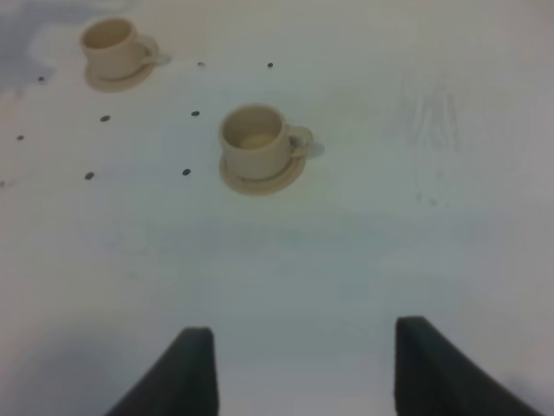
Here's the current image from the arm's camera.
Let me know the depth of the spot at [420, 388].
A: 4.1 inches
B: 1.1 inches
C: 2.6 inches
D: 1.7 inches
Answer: A
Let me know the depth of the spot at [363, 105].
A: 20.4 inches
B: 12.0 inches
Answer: A
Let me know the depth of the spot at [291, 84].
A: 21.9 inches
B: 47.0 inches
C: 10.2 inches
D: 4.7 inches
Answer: A
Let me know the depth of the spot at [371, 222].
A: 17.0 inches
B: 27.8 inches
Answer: A
